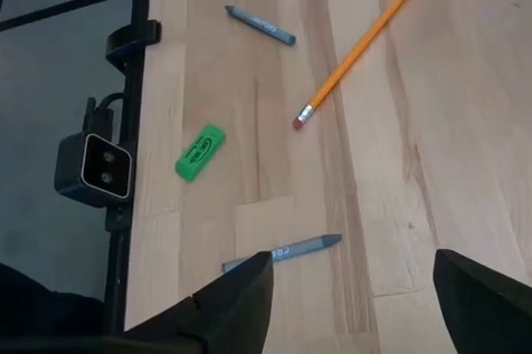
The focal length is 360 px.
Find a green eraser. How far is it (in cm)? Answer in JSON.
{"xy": [200, 151], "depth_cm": 29.1}
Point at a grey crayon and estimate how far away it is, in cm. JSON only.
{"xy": [282, 251], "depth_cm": 25.0}
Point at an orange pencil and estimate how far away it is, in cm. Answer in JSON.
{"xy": [351, 56], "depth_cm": 28.7}
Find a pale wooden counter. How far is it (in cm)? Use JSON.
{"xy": [496, 145], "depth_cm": 24.4}
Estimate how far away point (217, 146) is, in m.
0.29
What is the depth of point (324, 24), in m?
0.31
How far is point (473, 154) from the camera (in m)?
0.25
